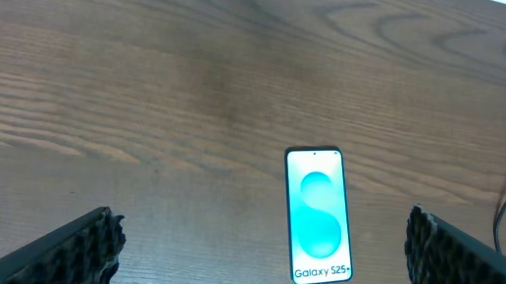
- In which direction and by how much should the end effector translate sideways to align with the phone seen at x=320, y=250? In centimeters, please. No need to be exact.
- 6cm right
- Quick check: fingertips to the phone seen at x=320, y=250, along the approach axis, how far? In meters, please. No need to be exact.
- 0.20m
